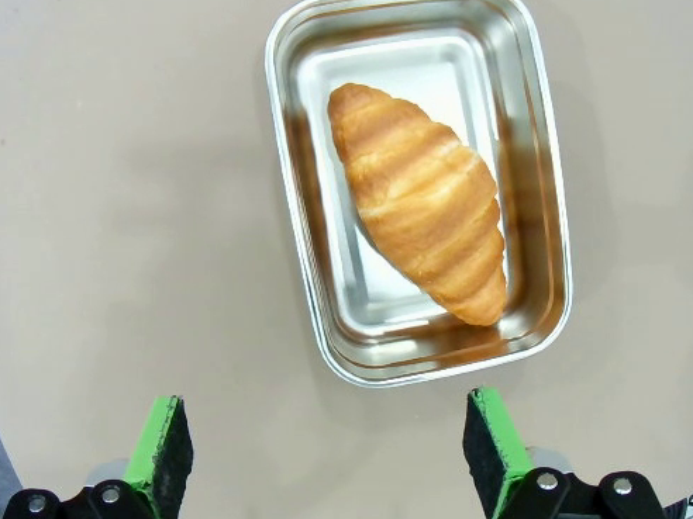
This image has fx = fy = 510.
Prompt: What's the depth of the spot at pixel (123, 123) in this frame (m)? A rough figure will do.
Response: 0.27 m

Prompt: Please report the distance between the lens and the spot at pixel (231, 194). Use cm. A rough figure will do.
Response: 28 cm

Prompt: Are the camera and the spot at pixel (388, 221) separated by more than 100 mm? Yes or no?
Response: yes

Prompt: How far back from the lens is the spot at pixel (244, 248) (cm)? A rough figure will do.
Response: 29 cm

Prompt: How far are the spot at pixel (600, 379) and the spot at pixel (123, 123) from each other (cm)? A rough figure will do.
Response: 34 cm

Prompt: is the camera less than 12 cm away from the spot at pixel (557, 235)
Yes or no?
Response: no

